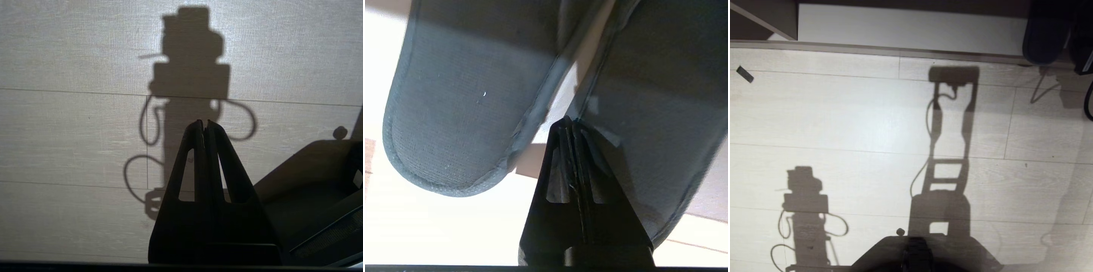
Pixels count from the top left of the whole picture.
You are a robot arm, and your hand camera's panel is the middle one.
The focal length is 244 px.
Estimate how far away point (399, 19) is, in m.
0.14
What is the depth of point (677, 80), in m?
0.14
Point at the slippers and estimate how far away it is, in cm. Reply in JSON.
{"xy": [458, 113], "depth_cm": 13.0}
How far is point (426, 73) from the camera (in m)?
0.12
